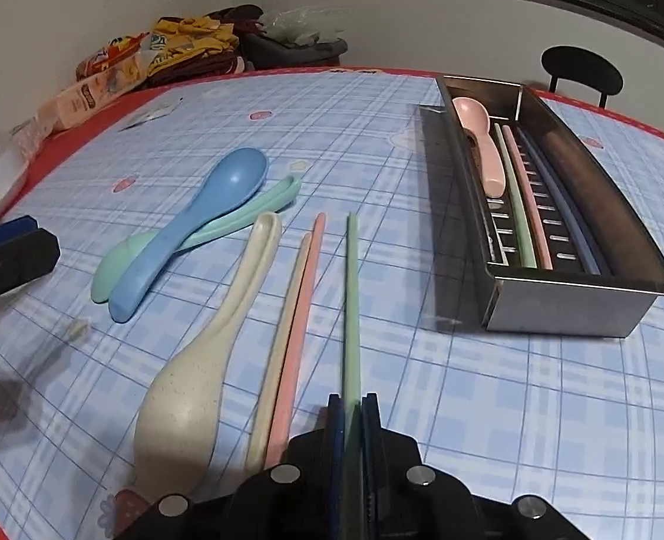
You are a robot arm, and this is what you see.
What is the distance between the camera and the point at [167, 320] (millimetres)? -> about 171 millimetres
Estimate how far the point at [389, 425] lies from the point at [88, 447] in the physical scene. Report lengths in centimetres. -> about 13.5 centimetres
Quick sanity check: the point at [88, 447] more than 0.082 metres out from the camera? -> yes
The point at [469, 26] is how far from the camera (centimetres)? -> about 91.4 centimetres
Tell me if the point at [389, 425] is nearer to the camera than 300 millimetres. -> yes
